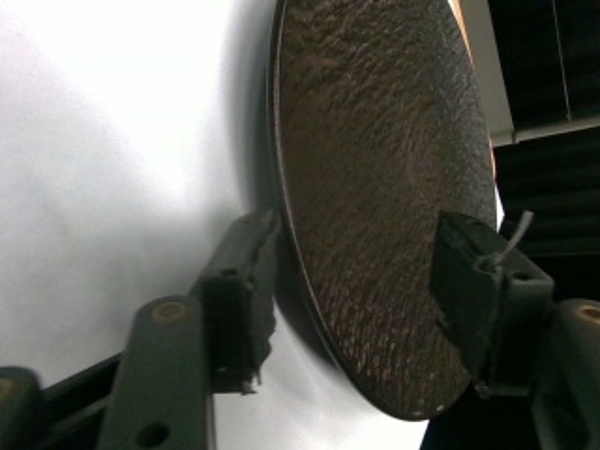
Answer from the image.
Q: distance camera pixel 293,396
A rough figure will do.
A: 14cm
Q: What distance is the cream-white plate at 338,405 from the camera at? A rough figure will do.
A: No cream-white plate in view, so I can't say.
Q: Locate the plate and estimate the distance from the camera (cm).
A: 377,120, 18cm
